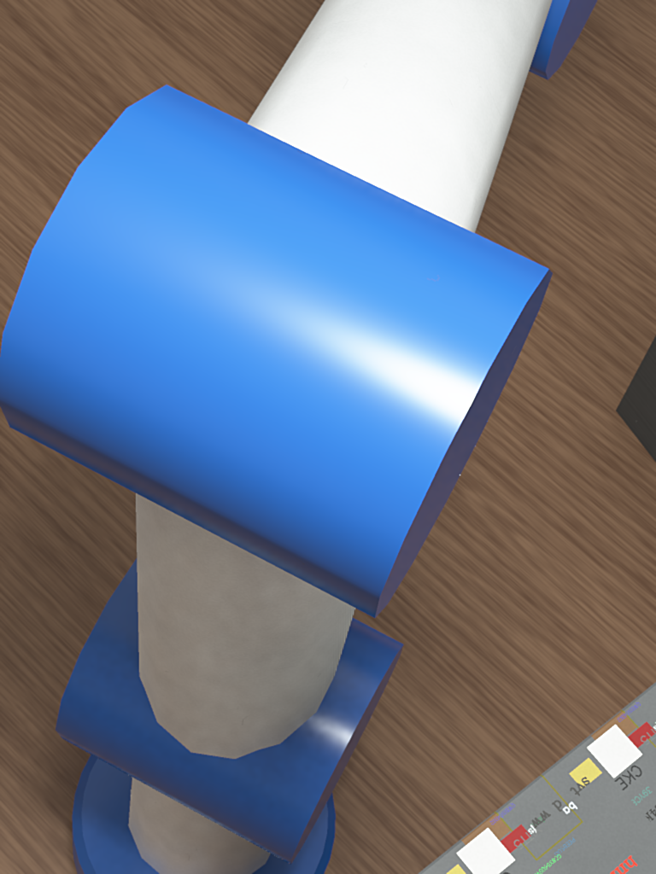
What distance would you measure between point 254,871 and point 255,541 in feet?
1.25

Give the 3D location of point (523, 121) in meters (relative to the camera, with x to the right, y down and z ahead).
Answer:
(0.122, -0.197, 1.002)

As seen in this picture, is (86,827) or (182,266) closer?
(182,266)

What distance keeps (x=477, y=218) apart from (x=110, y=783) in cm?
37.4

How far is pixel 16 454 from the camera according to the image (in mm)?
830

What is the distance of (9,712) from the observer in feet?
2.48

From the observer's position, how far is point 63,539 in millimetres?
808

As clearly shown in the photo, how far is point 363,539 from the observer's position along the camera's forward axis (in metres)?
0.34

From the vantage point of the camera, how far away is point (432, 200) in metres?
0.39

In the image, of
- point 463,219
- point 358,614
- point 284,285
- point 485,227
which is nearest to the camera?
point 284,285

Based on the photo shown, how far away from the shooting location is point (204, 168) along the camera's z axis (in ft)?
1.12

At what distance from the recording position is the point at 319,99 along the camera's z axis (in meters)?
0.41

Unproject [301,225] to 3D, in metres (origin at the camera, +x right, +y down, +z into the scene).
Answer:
(-0.005, -0.044, 0.337)

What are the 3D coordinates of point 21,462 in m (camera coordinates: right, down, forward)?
(-0.158, 0.013, 0.828)

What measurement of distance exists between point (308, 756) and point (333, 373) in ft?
0.82

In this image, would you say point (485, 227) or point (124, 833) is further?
point (485, 227)

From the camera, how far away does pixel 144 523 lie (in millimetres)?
427

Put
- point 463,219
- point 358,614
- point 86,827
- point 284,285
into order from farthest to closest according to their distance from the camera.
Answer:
1. point 358,614
2. point 86,827
3. point 463,219
4. point 284,285

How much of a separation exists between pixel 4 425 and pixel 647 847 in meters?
0.47

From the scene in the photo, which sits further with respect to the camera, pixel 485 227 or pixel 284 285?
pixel 485 227

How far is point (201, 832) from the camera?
62.8 cm

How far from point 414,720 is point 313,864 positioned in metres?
0.10

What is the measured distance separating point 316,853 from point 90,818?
0.328 feet
